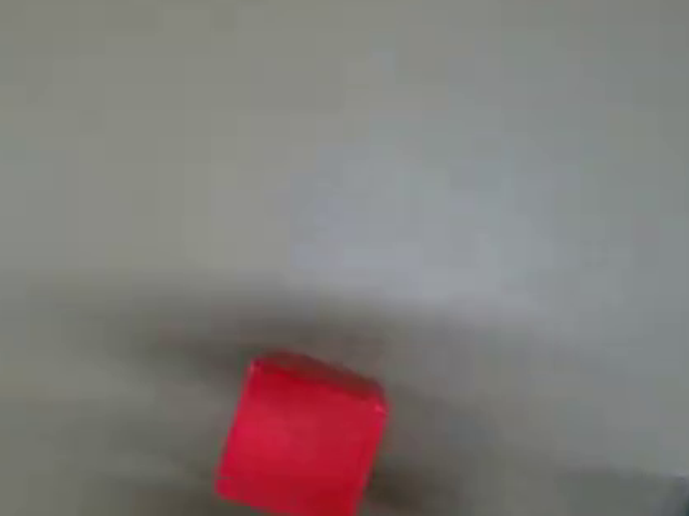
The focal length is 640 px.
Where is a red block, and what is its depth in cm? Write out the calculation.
Location: (310, 417)
Edge pixels: (236, 418), (371, 462)
Span in the image = sqrt((371 - 236)^2 + (462 - 418)^2) = 142 px
Actual span ≈ 4.8 cm
Depth = focal length * actual span / span in the image = 640 * 4.8 / 142 = 21.6 cm
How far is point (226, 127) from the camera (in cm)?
25.4
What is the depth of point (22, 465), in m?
0.27
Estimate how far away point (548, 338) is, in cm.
25.4
